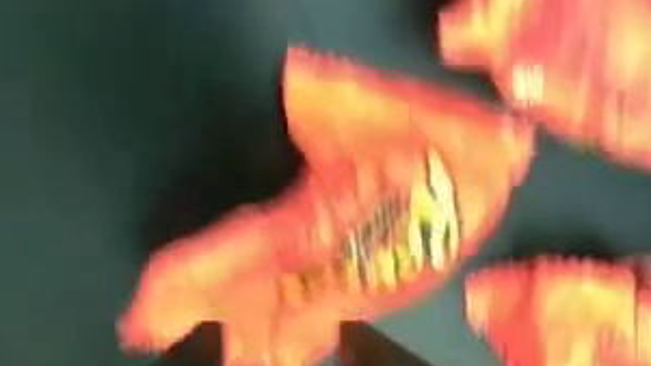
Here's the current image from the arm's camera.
the surface at (409, 289) observed depth - 133 mm
the surface at (360, 198) camera distance - 126 mm
the surface at (448, 252) distance from lens - 133 mm
the surface at (319, 293) depth (from camera) - 127 mm
depth at the surface at (327, 146) - 132 mm
the surface at (470, 172) range from camera - 135 mm
spatial distance the surface at (470, 172) to the surface at (152, 172) - 62 mm
the surface at (152, 172) observed depth - 142 mm
